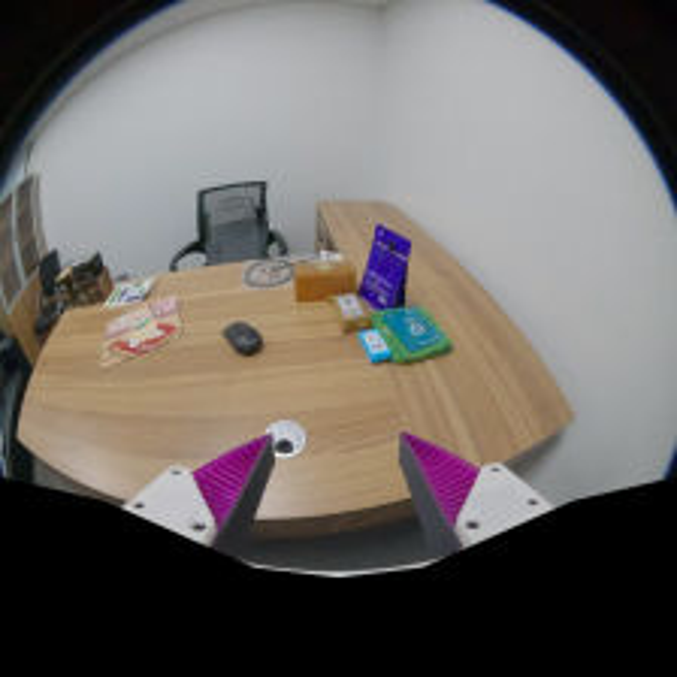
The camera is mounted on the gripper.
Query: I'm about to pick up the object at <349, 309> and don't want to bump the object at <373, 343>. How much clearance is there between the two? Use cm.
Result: 3
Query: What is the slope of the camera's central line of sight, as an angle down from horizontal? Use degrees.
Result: 44
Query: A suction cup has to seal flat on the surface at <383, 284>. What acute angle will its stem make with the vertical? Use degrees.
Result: 79
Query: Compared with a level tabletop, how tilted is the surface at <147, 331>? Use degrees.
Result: 1
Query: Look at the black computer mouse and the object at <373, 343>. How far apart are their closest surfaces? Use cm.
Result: 21
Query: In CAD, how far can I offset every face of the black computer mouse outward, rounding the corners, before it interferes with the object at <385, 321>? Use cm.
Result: 25
